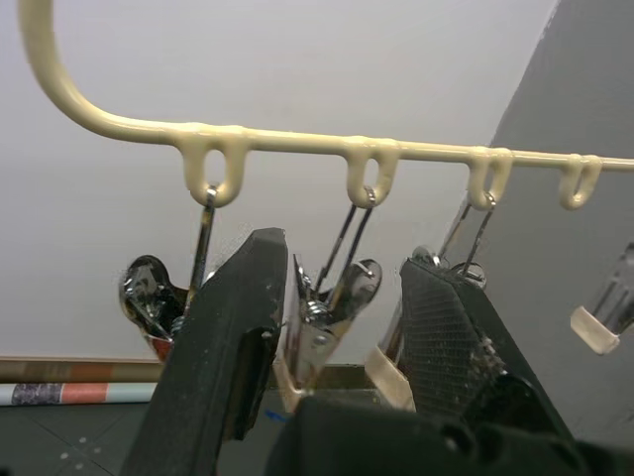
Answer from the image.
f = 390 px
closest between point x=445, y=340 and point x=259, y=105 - point x=445, y=340
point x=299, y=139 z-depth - 11.1 cm
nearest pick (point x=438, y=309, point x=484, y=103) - point x=438, y=309
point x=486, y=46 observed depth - 73.7 cm
